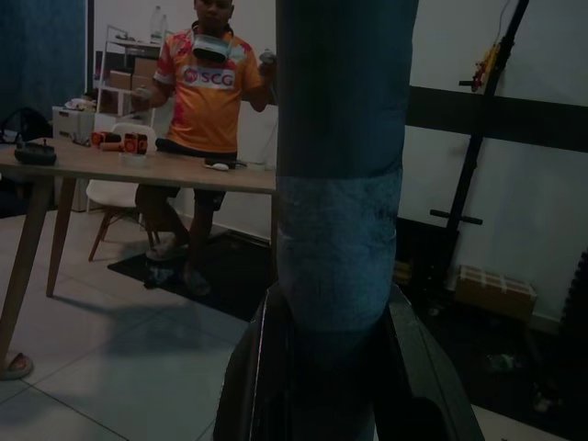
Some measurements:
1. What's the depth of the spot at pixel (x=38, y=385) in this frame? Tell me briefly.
1.11 m or so.
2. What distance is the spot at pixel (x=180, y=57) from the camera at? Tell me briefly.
Close to 1.56 m.
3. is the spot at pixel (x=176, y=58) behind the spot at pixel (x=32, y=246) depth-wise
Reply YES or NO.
YES
